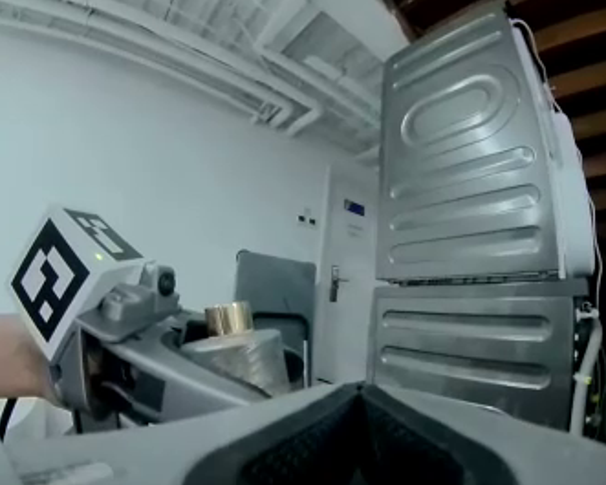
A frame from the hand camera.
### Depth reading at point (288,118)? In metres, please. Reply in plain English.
Estimated at 2.3 meters.

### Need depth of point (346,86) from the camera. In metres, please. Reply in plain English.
1.9 meters from the camera.

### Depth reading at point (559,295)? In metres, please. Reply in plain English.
Its depth is about 0.4 meters.

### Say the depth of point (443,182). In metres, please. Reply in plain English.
The camera is 0.6 meters from point (443,182).

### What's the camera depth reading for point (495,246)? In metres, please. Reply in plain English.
I'd say 0.5 meters.

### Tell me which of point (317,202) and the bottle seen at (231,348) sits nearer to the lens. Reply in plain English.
Going with the bottle seen at (231,348).

